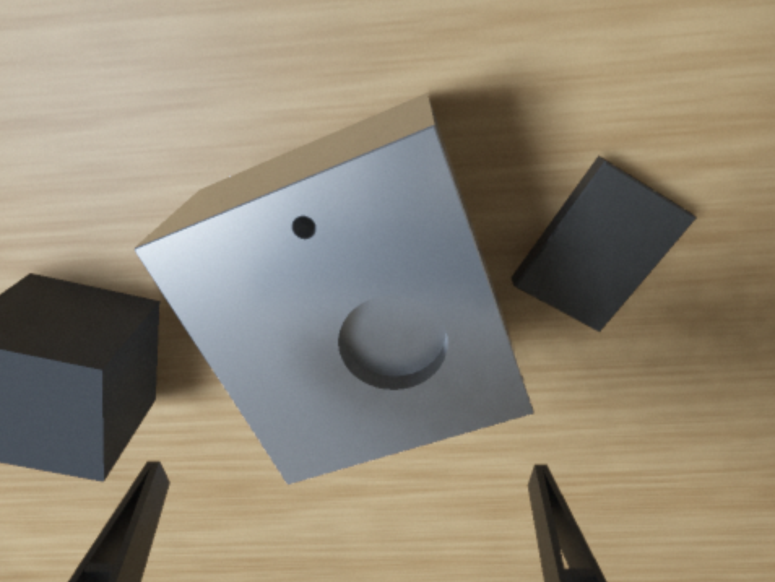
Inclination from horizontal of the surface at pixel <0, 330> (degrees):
90°
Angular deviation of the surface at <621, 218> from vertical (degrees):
90°
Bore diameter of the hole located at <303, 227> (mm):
7 millimeters
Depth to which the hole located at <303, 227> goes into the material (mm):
11 millimeters
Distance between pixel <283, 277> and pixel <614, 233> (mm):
126 millimeters
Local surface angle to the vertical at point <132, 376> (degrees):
0°
